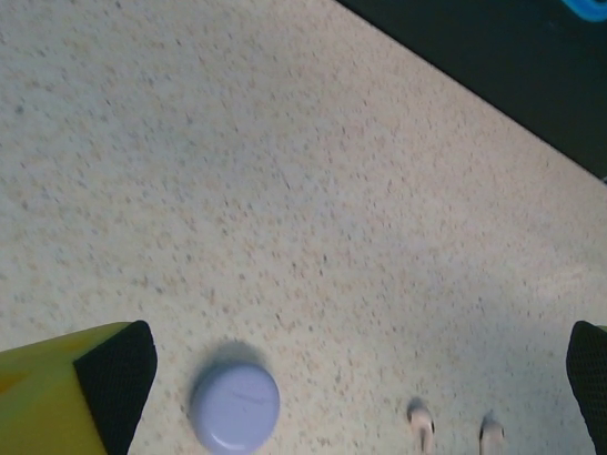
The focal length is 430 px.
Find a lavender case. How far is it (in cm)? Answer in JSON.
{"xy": [234, 407], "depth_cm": 23.5}
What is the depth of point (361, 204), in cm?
36.5
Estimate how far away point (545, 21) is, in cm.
43.9
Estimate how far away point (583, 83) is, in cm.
50.2
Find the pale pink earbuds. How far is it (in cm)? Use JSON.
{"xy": [421, 423], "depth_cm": 31.1}
